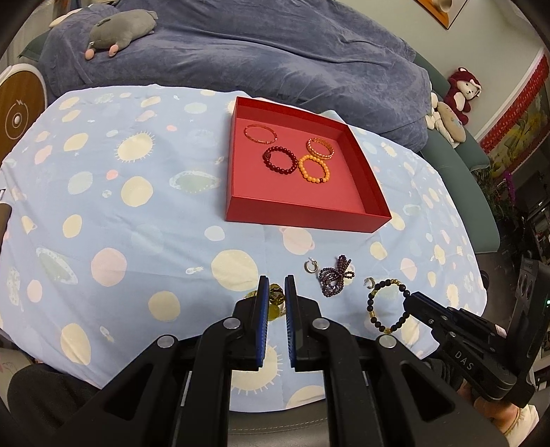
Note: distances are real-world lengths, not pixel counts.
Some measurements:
Q: The spot at pixel (261, 112) from the spot at pixel (444, 128), distance?
A: 187.0 cm
Q: Estimate how far from the lens the spot at pixel (299, 251) is.
A: 27.6 cm
Q: What depth does the camera see the spot at pixel (229, 47) at?
A: 73.2 cm
Q: quick check: the spot at pixel (125, 319) or the spot at pixel (261, 82) closer to cam?
A: the spot at pixel (125, 319)
Q: Find the real distance, not the image one, between the spot at pixel (125, 319) and the spot at pixel (261, 82).
A: 91.6 cm
